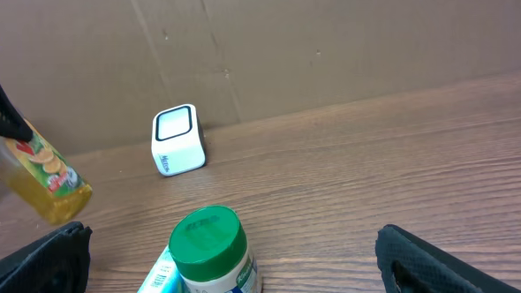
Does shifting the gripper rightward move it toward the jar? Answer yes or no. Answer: no
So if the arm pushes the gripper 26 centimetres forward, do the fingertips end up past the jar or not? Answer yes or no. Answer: yes
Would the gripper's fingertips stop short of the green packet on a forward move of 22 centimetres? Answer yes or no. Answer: no
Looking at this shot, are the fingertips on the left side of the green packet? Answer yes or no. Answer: no
